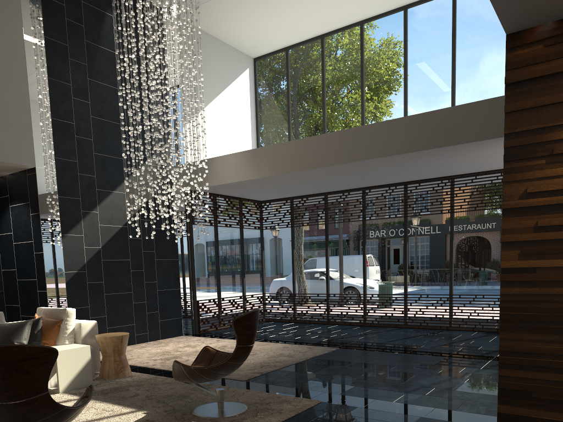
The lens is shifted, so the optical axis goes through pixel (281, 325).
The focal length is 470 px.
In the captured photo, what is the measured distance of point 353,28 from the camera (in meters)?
9.27

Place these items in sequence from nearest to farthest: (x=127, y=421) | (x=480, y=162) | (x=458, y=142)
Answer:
(x=127, y=421) < (x=458, y=142) < (x=480, y=162)

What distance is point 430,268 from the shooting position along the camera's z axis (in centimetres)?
896

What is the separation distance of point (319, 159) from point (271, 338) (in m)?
3.16

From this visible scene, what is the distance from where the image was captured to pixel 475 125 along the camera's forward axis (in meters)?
6.11

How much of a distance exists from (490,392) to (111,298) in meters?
5.94

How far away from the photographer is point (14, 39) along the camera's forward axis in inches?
253

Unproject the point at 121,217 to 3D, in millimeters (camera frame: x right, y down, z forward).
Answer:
(-2686, -1794, 7947)

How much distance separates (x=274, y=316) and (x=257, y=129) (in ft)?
14.1

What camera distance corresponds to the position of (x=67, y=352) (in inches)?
201

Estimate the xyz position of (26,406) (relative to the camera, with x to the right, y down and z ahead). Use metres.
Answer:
(-1.36, 0.43, 2.52)

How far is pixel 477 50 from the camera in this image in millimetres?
8077

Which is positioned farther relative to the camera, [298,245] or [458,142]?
[298,245]

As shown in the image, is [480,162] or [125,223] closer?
[480,162]

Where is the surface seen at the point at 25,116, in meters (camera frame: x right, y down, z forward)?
(-3.56, -2.90, 6.60)

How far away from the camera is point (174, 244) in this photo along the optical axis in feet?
29.3

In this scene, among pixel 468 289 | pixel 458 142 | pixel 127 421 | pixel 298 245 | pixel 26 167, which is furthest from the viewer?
pixel 298 245

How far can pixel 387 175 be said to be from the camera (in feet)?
27.2

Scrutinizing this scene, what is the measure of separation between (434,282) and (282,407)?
5709mm

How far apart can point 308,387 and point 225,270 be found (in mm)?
5652

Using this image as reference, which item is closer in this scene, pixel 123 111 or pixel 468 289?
pixel 123 111

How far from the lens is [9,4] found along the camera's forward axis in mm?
6364

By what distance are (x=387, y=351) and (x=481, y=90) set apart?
494cm
